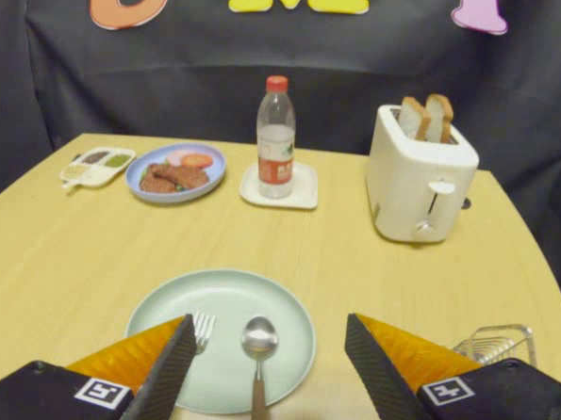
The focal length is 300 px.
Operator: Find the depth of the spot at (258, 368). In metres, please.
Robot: about 0.27 metres
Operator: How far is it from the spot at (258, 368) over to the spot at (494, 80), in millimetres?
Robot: about 870 millimetres
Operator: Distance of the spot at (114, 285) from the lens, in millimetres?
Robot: about 353 millimetres
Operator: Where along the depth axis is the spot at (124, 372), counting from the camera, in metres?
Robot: about 0.08 metres
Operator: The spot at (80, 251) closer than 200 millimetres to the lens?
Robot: no
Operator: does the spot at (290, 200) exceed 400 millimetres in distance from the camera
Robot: yes
